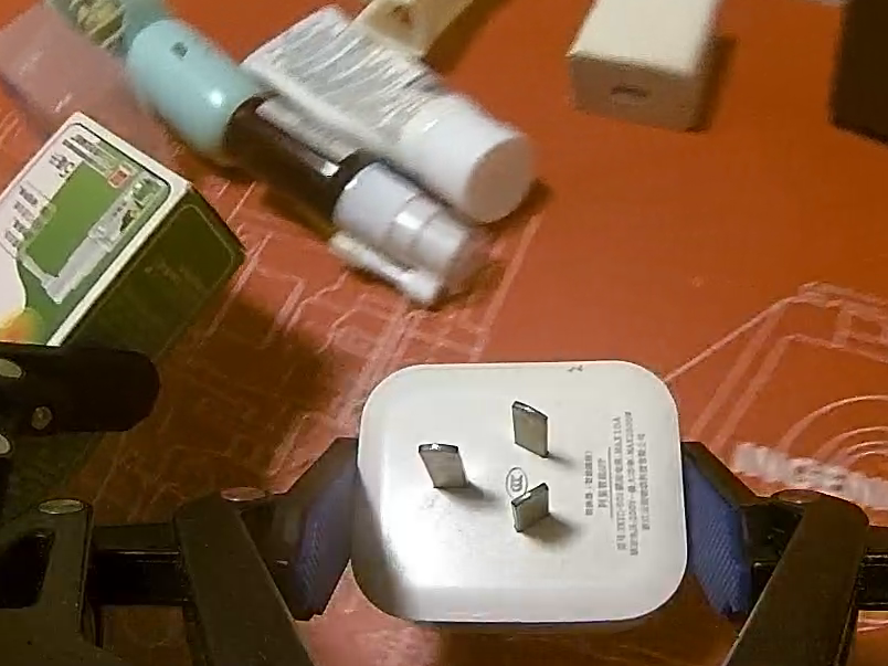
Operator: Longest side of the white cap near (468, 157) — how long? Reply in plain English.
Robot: The span of the white cap near (468, 157) along its longest direction is 0.040 m.
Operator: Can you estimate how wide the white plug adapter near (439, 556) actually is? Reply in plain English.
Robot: The real width of the white plug adapter near (439, 556) is roughly 0.050 m.
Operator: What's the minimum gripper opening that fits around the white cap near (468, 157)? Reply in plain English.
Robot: Side to side, the width of the white cap near (468, 157) is about 0.027 m.
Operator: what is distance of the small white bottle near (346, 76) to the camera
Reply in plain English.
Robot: Along the camera's viewing axis, the small white bottle near (346, 76) is 0.284 m out.
